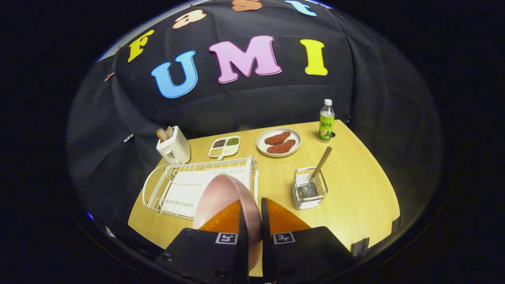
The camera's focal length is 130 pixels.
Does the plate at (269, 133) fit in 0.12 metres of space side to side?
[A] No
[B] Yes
[A] No
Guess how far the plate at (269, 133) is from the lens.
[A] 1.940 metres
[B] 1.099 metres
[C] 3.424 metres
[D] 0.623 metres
[D] 0.623 metres
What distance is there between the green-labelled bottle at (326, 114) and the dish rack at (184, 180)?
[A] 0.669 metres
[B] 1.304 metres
[A] 0.669 metres
